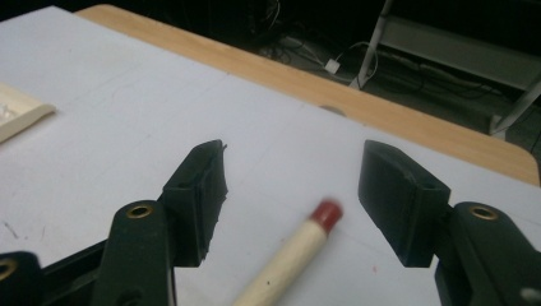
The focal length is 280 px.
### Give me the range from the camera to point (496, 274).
5.1 cm

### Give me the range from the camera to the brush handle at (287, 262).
19.7 cm

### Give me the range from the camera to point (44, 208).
23.6 cm

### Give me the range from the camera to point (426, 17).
132.0 cm

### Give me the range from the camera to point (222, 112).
33.7 cm

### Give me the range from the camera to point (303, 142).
31.1 cm

